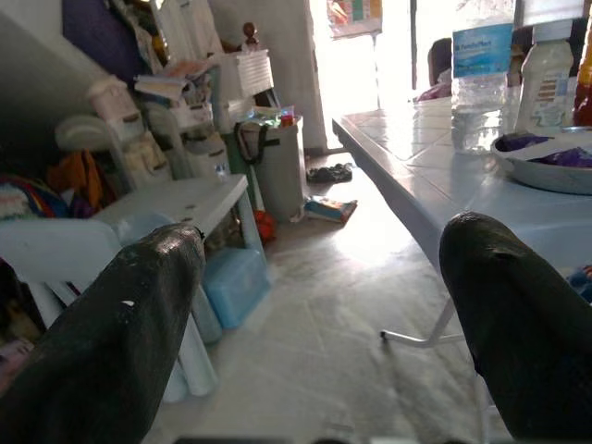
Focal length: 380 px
How far is the spot at (400, 418) from where the picture was taken? In centimetres, please. Number only. -> 91.1
What's the depth of the spot at (272, 415) in this frame? In centimetres, please. Number only. -> 96.6
how far behind the spot at (511, 184), depth-wise, is the spot at (312, 401)? In centimetres, please. Number only. -> 60.9
Which is closer: the spot at (214, 208), the spot at (427, 203)? -> spot at (427, 203)
Give me the range from the camera to the spot at (481, 175). In centimetres, please. Number only. -> 41.3
